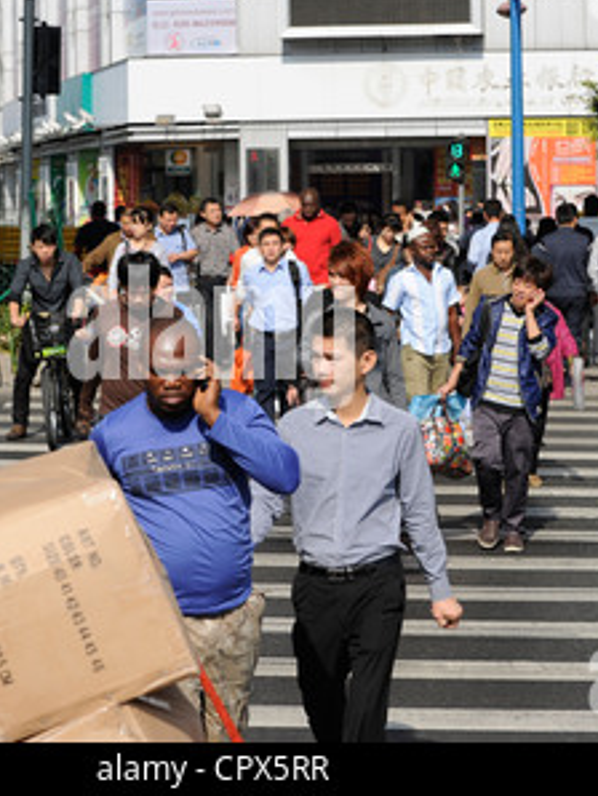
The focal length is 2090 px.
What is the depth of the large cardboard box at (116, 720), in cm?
431.6
